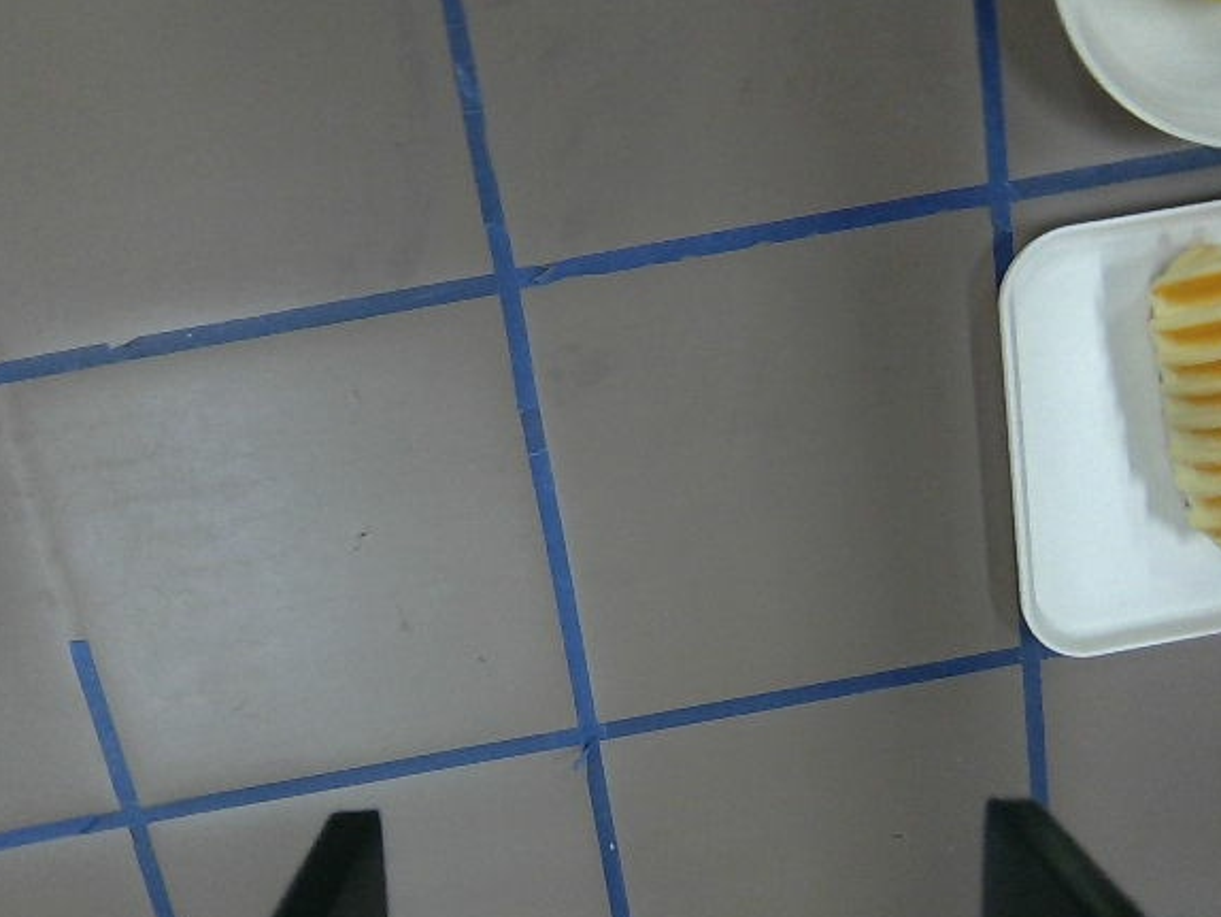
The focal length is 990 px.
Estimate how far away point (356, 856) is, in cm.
13.1
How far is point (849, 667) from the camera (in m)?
0.53
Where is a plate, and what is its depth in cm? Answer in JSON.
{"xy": [1117, 573], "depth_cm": 51.8}
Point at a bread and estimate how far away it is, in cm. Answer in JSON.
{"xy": [1217, 301], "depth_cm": 44.9}
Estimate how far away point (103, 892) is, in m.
0.54
